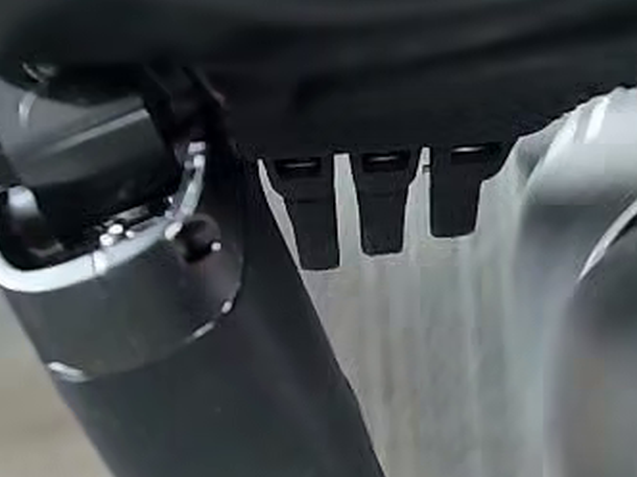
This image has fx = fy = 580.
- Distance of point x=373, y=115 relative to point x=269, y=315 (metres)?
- 0.025 m.
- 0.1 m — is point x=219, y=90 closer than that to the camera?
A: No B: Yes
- B
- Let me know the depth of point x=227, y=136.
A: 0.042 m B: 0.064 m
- B
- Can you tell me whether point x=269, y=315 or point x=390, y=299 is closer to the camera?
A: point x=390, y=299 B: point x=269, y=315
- B
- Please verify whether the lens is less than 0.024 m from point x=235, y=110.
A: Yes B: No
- B
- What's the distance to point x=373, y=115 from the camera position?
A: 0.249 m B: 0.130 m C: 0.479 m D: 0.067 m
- D
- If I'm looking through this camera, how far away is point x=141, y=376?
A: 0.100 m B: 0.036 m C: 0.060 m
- C
